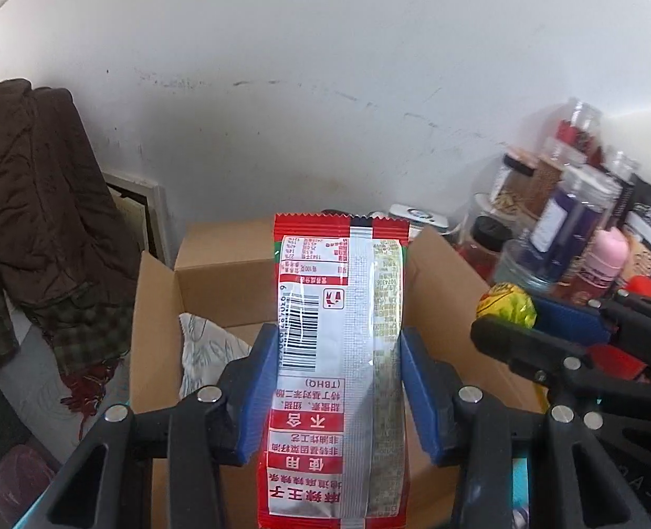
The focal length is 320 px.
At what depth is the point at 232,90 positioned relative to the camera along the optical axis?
0.51 meters

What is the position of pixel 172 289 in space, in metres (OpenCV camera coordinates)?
(-0.123, 0.021, 0.239)

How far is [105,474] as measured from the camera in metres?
0.05

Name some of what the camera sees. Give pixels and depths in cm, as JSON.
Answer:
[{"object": "open cardboard box", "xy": [159, 314], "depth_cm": 20.3}]

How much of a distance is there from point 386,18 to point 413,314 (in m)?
0.41

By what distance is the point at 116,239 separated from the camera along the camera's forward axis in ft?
2.08

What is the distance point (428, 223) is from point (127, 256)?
2.139 ft

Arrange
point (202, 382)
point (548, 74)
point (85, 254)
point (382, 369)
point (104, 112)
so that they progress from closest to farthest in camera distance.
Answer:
1. point (382, 369)
2. point (202, 382)
3. point (548, 74)
4. point (85, 254)
5. point (104, 112)

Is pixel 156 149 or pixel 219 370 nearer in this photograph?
pixel 219 370

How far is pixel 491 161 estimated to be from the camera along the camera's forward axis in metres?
0.43

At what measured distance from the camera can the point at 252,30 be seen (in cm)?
43.2

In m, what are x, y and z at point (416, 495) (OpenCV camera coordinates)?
(0.072, 0.191, 0.207)

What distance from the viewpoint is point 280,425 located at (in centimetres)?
10.6

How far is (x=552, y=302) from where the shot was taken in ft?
0.40

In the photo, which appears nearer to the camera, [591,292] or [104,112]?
[591,292]

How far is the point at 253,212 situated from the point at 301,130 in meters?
0.21

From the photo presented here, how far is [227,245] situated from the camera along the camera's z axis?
322 millimetres

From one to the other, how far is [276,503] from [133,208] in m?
0.84
